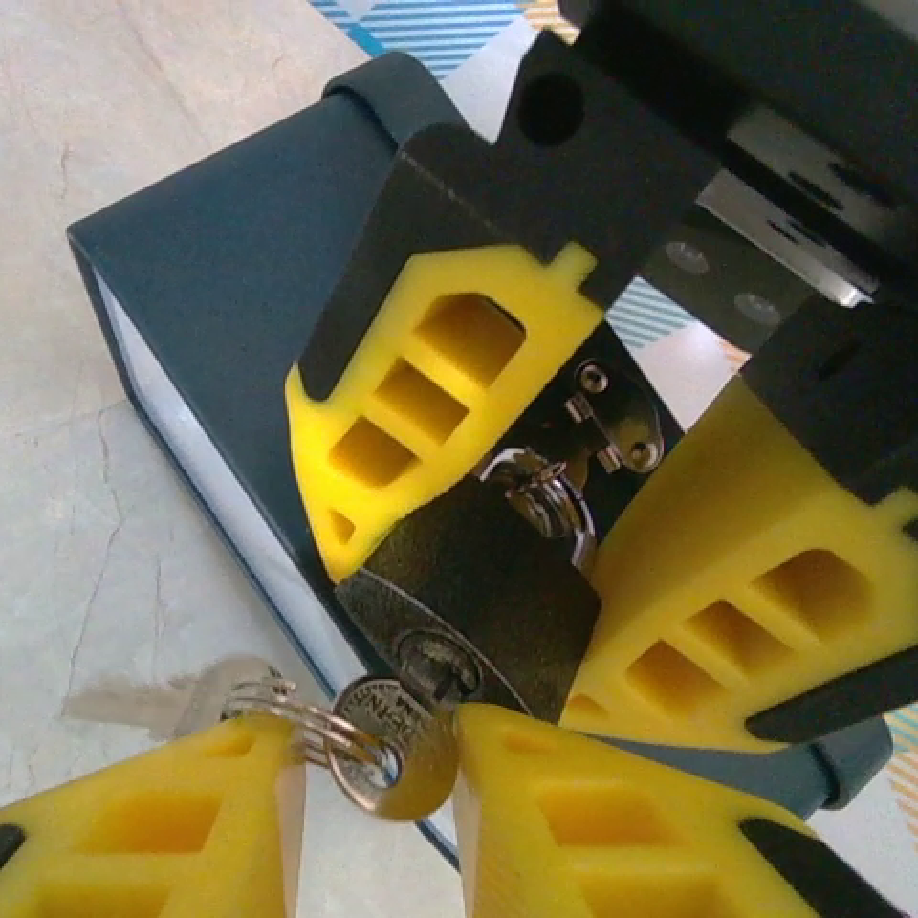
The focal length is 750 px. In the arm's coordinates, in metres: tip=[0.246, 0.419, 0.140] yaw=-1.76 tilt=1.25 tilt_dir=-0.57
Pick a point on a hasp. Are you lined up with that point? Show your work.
Hasp: at (605, 406)
Where the gripper would land if it went straight down: (366, 747)
Offset right in the picture ≈ 0.032 m
Offset up in the picture ≈ 0.059 m
Picture right, in the arm's axes = (cos(yaw), sin(yaw)) = (cos(-1.76), sin(-1.76)) = (-0.188, -0.982)
Picture up, in the arm's axes = (-sin(yaw), cos(yaw)) = (0.982, -0.188)
Move = offset right × picture right + offset up × picture up = 0.032 × (-0.188, -0.982) + 0.059 × (0.982, -0.188) = (0.052, -0.043) m
New position = tip + move = (0.246, 0.419) + (0.052, -0.043) = (0.298, 0.376) m
Distance to move = √(0.052² + (-0.043)²) = 0.067 m
Lined up (within 0.02 m)? 0.067 ≥ 0.02, so no
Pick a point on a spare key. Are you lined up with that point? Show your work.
Spare key: at (155, 700)
Where the gripper would land if it went straight down: (366, 747)
Offset right in the picture ≈ 0.044 m (measured in the arm's xy plane; from this camera angle, the point appears left of the landing spot)
Offset up in the picture ≈ 0.042 m
Picture right, in the arm's axes = (cos(yaw), sin(yaw)) = (cos(-1.76), sin(-1.76)) = (-0.188, -0.982)
Picture up, in the arm's axes = (-sin(yaw), cos(yaw)) = (0.982, -0.188)
Move = offset right × picture right + offset up × picture up = 0.044 × (-0.188, -0.982) + 0.042 × (0.982, -0.188) = (0.033, -0.051) m
New position = tip + move = (0.246, 0.419) + (0.033, -0.051) = (0.279, 0.368) m
Distance to move = √(0.033² + (-0.051)²) = 0.061 m
Lined up (within 0.02 m)? 0.061 ≥ 0.02, so no
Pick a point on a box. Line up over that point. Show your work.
Box: at (222, 268)
Where the gripper would land if it went straight down: (366, 747)
Offset right in the picture ≈ -0.023 m
Offset up in the picture ≈ 0.081 m
Picture right, in the arm's axes = (cos(yaw), sin(yaw)) = (cos(-1.76), sin(-1.76)) = (-0.188, -0.982)
Picture up, in the arm's axes = (-sin(yaw), cos(yaw)) = (0.982, -0.188)
Move = offset right × picture right + offset up × picture up = -0.023 × (-0.188, -0.982) + 0.081 × (0.982, -0.188) = (0.084, 0.007) m
New position = tip + move = (0.246, 0.419) + (0.084, 0.007) = (0.330, 0.426) m
Distance to move = √(0.084² + 0.007²) = 0.084 m
Already lined up (within 0.02 m)? 0.084 ≥ 0.02, so no
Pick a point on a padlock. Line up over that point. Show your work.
Padlock: at (480, 584)
Where the gripper would land if it went straight down: (366, 747)
Offset right in the picture ≈ 0.006 m
Offset up in the picture ≈ 0.020 m
Picture right, in the arm's axes = (cos(yaw), sin(yaw)) = (cos(-1.76), sin(-1.76)) = (-0.188, -0.982)
Picture up, in the arm's axes = (-sin(yaw), cos(yaw)) = (0.982, -0.188)
Move = offset right × picture right + offset up × picture up = 0.006 × (-0.188, -0.982) + 0.020 × (0.982, -0.188) = (0.019, -0.010) m
New position = tip + move = (0.246, 0.419) + (0.019, -0.010) = (0.265, 0.409) m
Distance to move = √(0.019² + (-0.010)²) = 0.021 m
Already lined up (within 0.02 m)? 0.021 ≥ 0.02, so no
